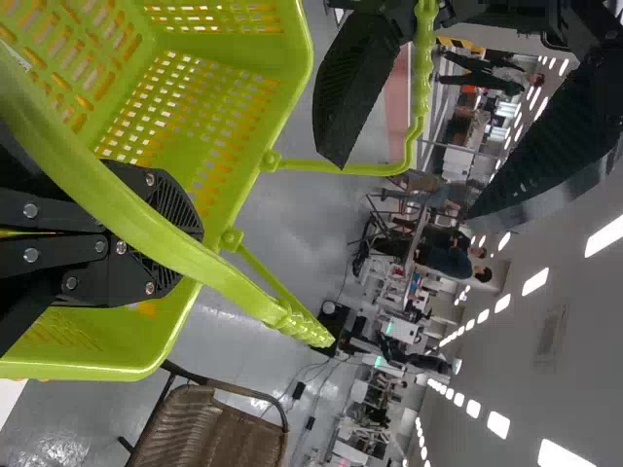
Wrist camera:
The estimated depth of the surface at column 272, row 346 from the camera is 10.6 ft.
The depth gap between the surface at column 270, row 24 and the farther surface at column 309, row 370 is 14.1 ft.
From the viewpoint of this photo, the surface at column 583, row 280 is 14.5 ft away.
